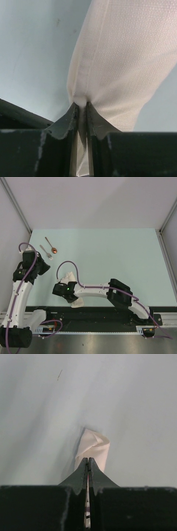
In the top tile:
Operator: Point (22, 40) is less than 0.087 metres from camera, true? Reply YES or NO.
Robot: NO.
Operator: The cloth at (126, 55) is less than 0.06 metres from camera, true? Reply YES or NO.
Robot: NO.
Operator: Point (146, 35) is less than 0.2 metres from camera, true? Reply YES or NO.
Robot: YES.
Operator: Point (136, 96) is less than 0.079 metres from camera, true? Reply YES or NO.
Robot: NO.
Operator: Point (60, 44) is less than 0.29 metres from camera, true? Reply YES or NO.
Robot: YES.
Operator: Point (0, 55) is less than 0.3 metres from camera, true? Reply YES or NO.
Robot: YES.
